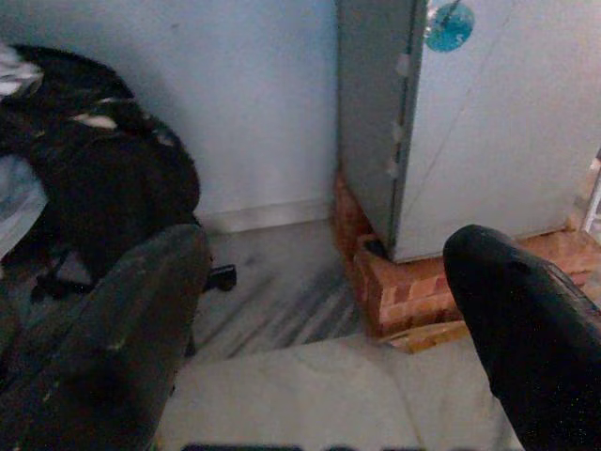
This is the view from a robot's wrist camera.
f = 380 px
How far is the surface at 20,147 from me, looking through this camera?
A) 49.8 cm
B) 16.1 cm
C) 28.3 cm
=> A
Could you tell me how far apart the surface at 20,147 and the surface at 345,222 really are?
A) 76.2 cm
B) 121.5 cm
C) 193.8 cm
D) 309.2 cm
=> A
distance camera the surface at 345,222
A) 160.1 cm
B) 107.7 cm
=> B
